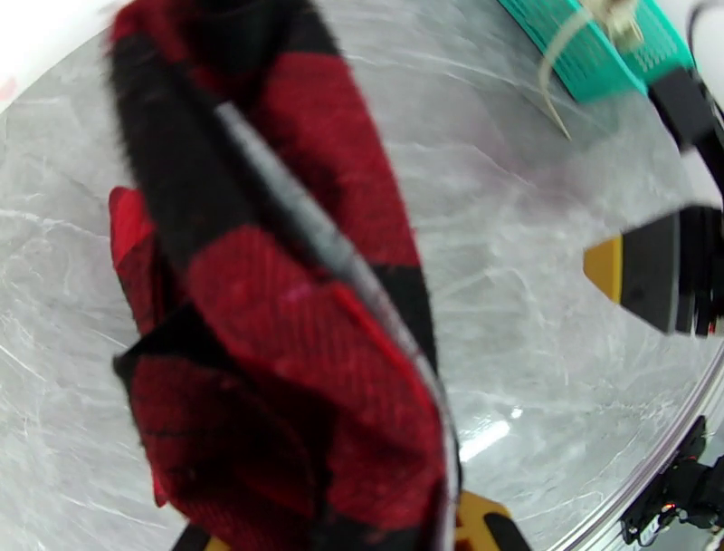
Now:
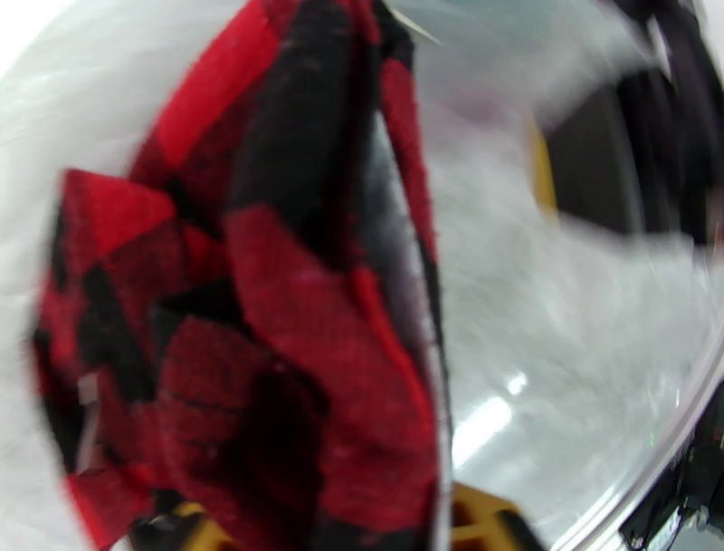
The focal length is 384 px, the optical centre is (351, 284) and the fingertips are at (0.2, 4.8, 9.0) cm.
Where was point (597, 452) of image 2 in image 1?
[593, 473]
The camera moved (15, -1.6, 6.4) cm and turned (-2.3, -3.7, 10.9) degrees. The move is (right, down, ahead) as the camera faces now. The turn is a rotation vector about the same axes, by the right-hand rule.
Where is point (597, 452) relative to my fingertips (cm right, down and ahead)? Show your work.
Match in image 1: (593, 473)
Lens distortion: too large to triangulate
Depth by eye ≈ 21.1 cm
Right of the camera ≈ 18.1 cm
Down from the camera ≈ 12.3 cm
From the fingertips = (right, down, depth) - fingertips = (18.1, 12.3, 21.1) - (0.2, 4.8, 9.0) = (17.9, 7.5, 12.1) cm
Between the fingers? no
